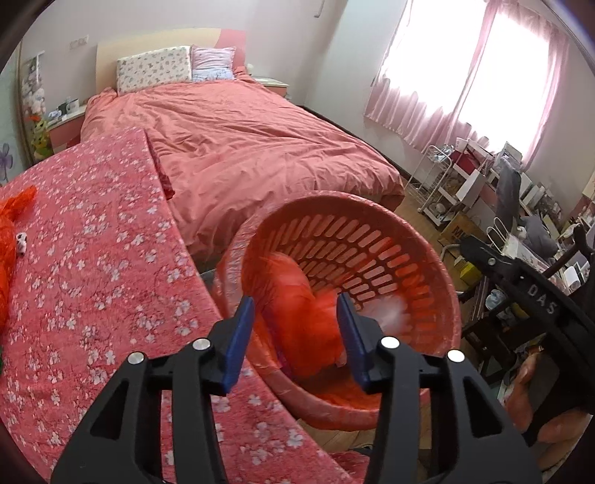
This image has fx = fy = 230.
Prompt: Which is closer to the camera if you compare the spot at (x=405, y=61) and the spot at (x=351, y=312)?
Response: spot at (x=351, y=312)

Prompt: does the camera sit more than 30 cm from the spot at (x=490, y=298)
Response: yes

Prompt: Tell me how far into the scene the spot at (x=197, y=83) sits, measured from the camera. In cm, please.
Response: 144

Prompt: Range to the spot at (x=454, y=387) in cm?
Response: 5

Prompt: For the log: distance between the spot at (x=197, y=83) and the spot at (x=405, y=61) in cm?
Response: 200

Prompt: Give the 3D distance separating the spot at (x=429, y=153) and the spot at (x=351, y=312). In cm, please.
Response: 205

